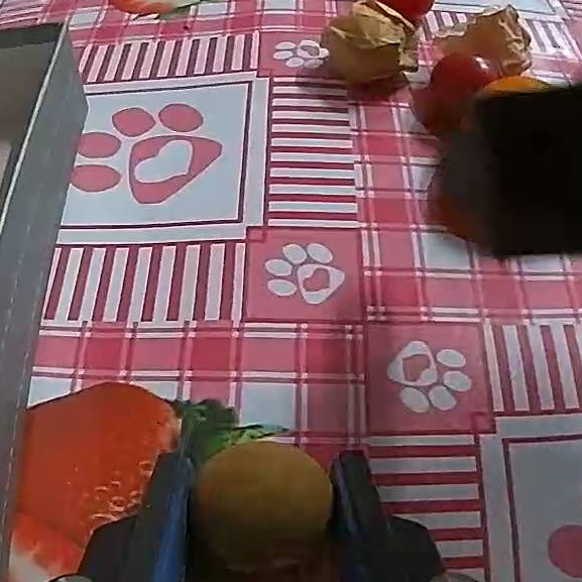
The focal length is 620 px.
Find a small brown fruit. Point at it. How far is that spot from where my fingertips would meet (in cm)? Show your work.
Where the fingertips would meet: at (256, 479), depth ≈ 13.1 cm
Small brown fruit: at (259, 514), depth ≈ 10.2 cm
Forward = object depth - fingertip depth = 10.2 - 13.1 = -2.9 cm
Right of the fingertips ≈ 0.1 cm
Down from the fingertips ≈ -0.1 cm
Total distance = √(forward² + right² + down²) = √((-2.9)² + 0.1² + (-0.1)²) = 2.9 cm
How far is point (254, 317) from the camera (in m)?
0.150
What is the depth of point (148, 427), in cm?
13.7
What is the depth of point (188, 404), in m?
0.139
